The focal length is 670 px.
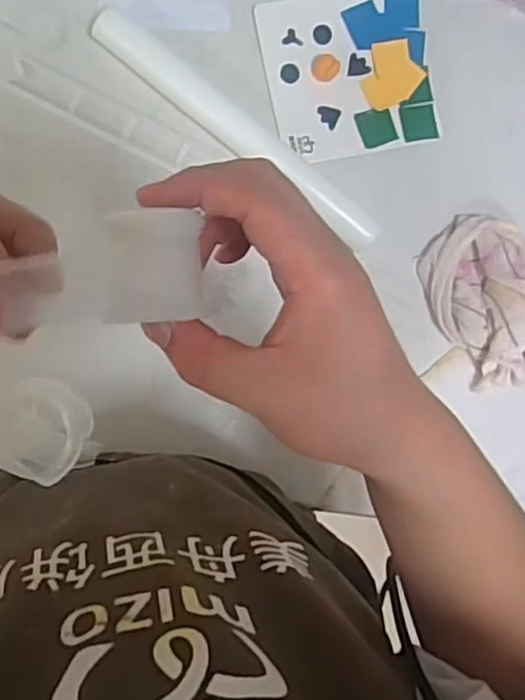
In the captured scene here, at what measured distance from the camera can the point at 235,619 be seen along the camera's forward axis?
0.309 m

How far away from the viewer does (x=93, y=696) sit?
0.842ft

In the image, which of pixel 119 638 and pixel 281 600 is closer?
pixel 119 638

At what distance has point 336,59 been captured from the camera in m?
0.636

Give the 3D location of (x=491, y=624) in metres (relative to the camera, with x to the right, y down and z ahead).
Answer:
(0.105, 0.126, 0.338)

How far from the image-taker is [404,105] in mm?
660

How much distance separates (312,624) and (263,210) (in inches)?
7.33

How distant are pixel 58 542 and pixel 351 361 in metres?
0.187

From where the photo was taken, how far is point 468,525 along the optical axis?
0.308 meters

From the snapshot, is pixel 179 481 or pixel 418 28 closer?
pixel 179 481

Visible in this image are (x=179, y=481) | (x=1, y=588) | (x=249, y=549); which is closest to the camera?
(x=1, y=588)

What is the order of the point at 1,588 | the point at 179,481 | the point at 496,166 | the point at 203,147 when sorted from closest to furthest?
the point at 1,588 < the point at 179,481 < the point at 203,147 < the point at 496,166

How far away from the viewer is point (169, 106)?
617 mm

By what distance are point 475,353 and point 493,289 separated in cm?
6.4

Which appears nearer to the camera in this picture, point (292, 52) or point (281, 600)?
point (281, 600)

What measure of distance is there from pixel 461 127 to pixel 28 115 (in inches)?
16.94

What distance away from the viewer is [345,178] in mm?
653

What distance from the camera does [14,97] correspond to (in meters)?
0.583

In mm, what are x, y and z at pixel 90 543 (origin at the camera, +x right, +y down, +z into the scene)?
(-87, 97, 348)

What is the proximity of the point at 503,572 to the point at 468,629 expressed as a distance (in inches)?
1.71

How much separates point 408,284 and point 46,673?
0.501 meters

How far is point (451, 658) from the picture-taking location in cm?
35.8

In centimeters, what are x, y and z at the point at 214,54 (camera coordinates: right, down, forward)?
(-4.6, -29.0, 62.3)
